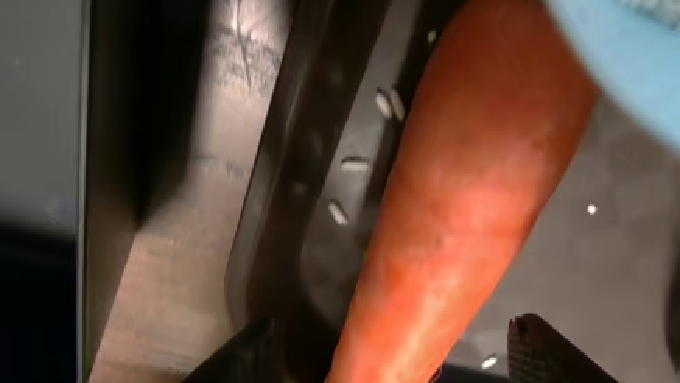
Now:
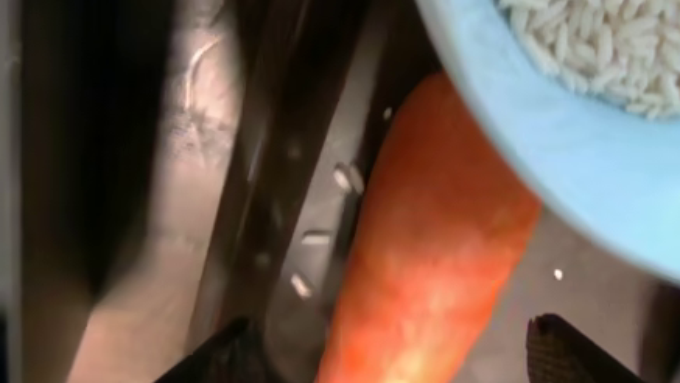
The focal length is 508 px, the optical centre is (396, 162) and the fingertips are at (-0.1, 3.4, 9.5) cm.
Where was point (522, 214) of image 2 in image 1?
[571, 126]
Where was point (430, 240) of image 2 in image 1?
[475, 153]
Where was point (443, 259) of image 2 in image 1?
[488, 173]
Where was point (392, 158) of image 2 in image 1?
[440, 72]
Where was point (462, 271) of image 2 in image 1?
[507, 184]
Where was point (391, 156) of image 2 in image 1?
[438, 71]
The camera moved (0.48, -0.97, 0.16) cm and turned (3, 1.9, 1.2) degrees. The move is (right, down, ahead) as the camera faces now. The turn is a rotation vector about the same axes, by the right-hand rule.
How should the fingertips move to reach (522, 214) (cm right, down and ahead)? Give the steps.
In image 1: (571, 126)
Lens distortion: small
Corrected for the turn = (571, 126) rotated by (-3, -1.9, -1.2) degrees = (551, 149)
Parallax in y = 149 - 214 = -65 px
Pixels from centre = 149 - 162 = -13 px
Depth = (focal length * move down - pixels from centre * move ahead) / parallax = (508 * (-0.97) - (-13) * 0.16) / (-65) = (-492.76 - (-2.08)) / (-65) = -490.68 / (-65) = 7.5 cm
Right of the camera = (x - centre x) * depth / focal length = (522 - 396) * 7.5 / 508 = 1.9 cm
Down from the camera = (y - centre y) * depth / focal length = (214 - 162) * 7.5 / 508 = 0.8 cm
Offset = (right, down, depth) - fingertips = (1.9, 0.8, 7.5) - (-0.1, 3.4, 9.5) = (2.0, -2.6, -2.0) cm
Between the fingers? no
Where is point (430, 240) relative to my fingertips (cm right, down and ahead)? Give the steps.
In image 1: (475, 153)
Lens distortion: small
Corrected for the turn = (475, 153) rotated by (-3, -1.9, -1.2) degrees = (458, 178)
Parallax in y = 178 - 240 = -62 px
Pixels from centre = 178 - 162 = 16 px
Depth = (focal length * move down - pixels from centre * move ahead) / parallax = (508 * (-0.97) - 16 * 0.16) / (-62) = (-492.76 - 2.56) / (-62) = -495.32 / (-62) = 8.0 cm
Right of the camera = (x - centre x) * depth / focal length = (430 - 396) * 8.0 / 508 = 0.5 cm
Down from the camera = (y - centre y) * depth / focal length = (240 - 162) * 8.0 / 508 = 1.2 cm
Offset = (right, down, depth) - fingertips = (0.5, 1.2, 8.0) - (-0.1, 3.4, 9.5) = (0.6, -2.2, -1.5) cm
Between the fingers? no
